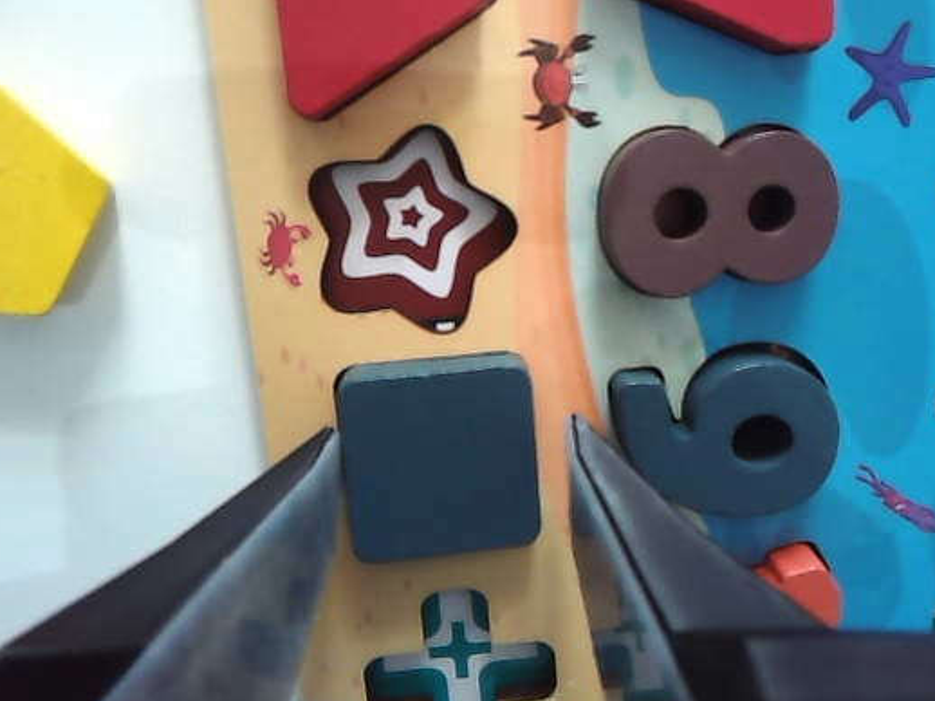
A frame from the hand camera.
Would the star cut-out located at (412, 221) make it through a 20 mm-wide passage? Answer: No
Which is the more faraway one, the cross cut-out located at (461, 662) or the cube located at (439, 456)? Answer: The cross cut-out
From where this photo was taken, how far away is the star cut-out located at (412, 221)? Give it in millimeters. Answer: 142 mm
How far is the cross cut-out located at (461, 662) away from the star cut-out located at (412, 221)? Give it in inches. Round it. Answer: 3 in
